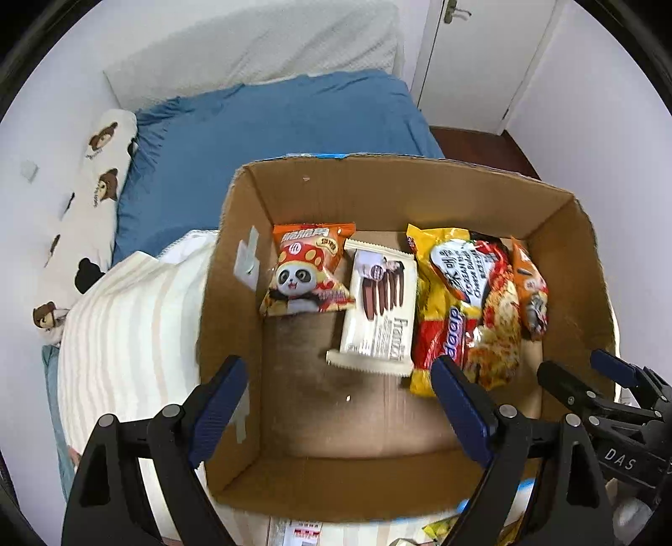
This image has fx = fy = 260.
Give me the depth of the surface at (310, 67). In millimeters, please.

931 millimetres

Give me the depth of the surface at (266, 164). In millimeters, please.

176 millimetres

Give me the depth of the surface at (146, 358). In millimeters, please.

216 millimetres

Give me the depth of the surface at (187, 236). In millimeters, please.

394 millimetres

Give me the depth of the surface at (527, 371). In millimeters, please.

220 millimetres

Give me the depth of the surface at (444, 312). In millimeters, please.

216 millimetres

Tell me how far into the scene the surface at (444, 443) sits, measured from the camera. In millimeters, please.

205 millimetres

What's the spatial distance between the surface at (310, 67) and the surface at (266, 164) (millimeters)?

1241 millimetres

